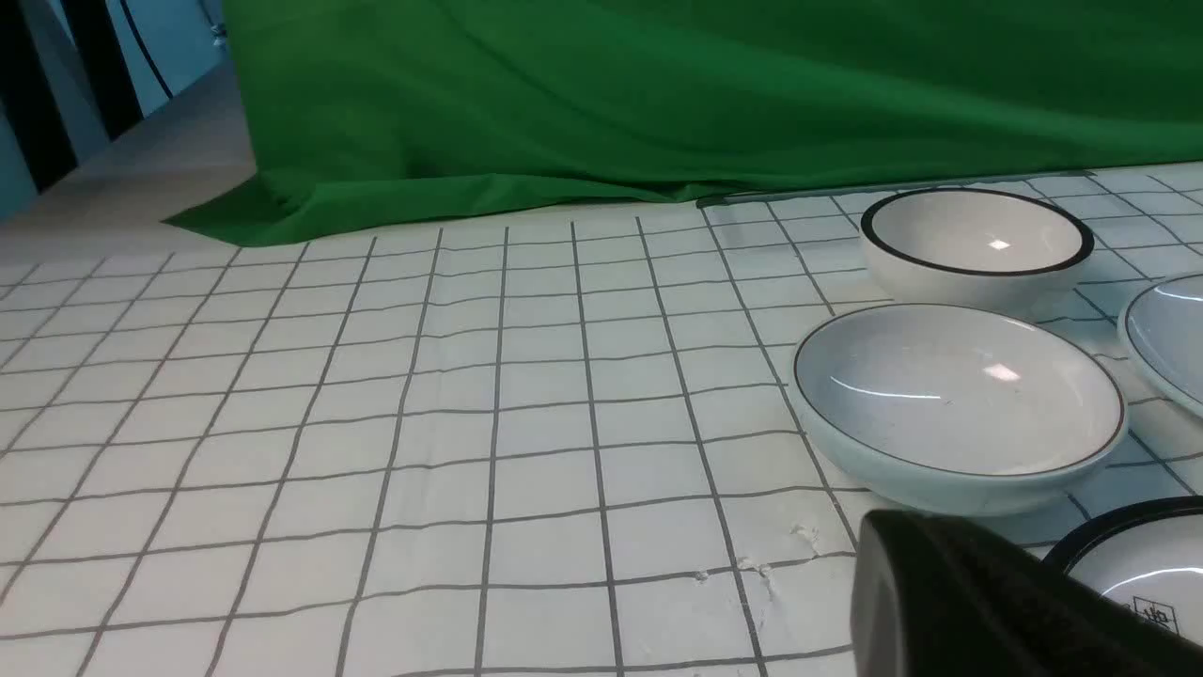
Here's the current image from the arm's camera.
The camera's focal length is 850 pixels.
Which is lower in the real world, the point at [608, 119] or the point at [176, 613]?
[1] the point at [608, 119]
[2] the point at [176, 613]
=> 2
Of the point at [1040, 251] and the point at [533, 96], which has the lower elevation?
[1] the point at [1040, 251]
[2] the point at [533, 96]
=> 1
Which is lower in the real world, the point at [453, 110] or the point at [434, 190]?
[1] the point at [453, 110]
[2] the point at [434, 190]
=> 2
